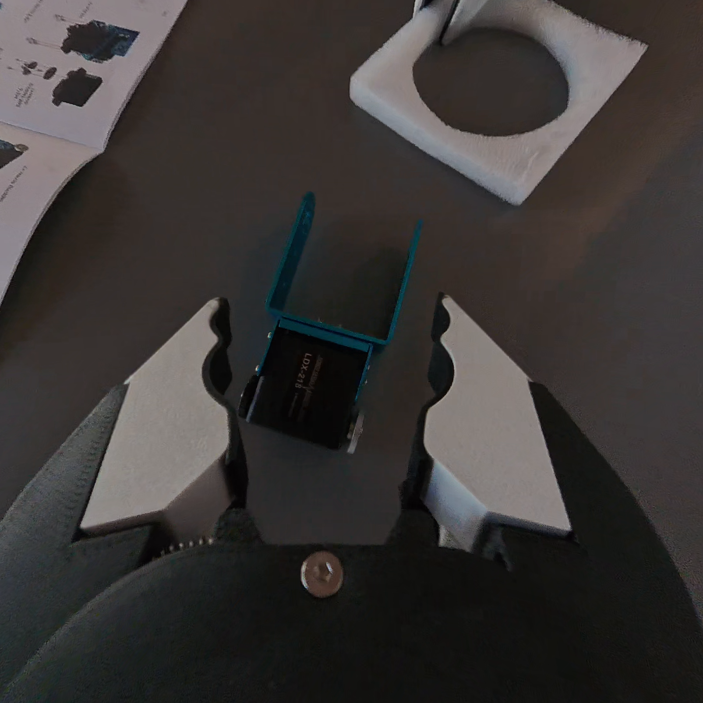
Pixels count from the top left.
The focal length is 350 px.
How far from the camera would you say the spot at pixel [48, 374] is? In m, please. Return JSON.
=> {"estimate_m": 0.163}
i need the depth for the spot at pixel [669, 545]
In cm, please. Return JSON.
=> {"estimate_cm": 16.1}
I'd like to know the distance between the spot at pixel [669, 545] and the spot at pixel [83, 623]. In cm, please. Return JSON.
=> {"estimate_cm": 20.6}
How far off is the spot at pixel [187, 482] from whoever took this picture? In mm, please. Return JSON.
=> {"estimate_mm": 66}
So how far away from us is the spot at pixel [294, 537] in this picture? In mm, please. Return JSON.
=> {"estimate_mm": 156}
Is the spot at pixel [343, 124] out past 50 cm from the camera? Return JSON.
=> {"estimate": false}
